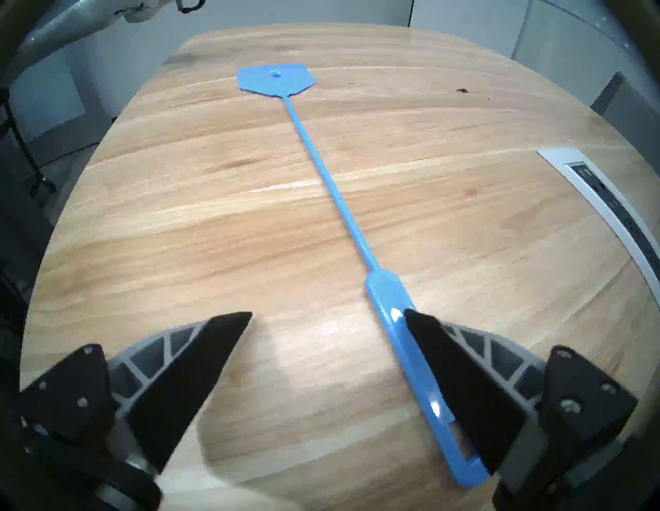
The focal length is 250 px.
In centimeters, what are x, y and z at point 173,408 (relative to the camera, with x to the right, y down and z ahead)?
(-4.5, 4.7, 6.5)

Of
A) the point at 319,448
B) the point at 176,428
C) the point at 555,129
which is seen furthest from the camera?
the point at 555,129

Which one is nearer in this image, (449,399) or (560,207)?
(449,399)

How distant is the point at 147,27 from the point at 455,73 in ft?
6.609

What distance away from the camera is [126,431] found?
1.79 inches

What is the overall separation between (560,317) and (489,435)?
0.133 m

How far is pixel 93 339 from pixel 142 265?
5.1 cm

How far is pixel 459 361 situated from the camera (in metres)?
0.074

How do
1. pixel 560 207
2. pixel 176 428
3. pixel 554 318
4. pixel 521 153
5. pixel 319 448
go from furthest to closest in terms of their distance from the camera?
pixel 521 153 → pixel 560 207 → pixel 554 318 → pixel 319 448 → pixel 176 428

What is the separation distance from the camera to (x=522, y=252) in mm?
167

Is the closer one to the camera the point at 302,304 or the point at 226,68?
the point at 302,304

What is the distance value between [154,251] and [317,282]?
10.7 centimetres

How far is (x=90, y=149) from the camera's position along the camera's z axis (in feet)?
5.079

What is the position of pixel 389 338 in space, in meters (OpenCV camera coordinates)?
(0.033, 0.046, 0.126)

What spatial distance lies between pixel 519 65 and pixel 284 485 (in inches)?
40.84

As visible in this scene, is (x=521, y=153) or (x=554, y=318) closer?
(x=554, y=318)

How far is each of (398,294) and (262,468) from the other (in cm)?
10.5

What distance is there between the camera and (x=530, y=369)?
5.9 cm

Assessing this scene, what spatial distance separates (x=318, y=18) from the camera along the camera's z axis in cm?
156.1

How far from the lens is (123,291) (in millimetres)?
133

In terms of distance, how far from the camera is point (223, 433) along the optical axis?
97mm

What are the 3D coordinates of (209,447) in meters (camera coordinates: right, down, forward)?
(-0.050, 0.085, 0.093)

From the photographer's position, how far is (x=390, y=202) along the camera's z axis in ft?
0.618
